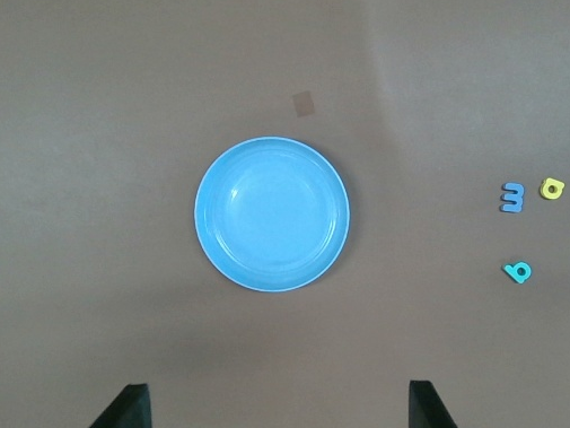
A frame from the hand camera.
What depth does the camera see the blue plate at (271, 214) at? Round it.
Looking through the camera, the blue plate at (271, 214) is about 57 centimetres away.
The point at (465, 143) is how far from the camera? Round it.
From the viewpoint of this photo, the point at (465, 143) is 55 centimetres away.
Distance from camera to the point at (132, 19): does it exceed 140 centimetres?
No
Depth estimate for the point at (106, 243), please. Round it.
In camera coordinates, the point at (106, 243) has a depth of 61 centimetres.
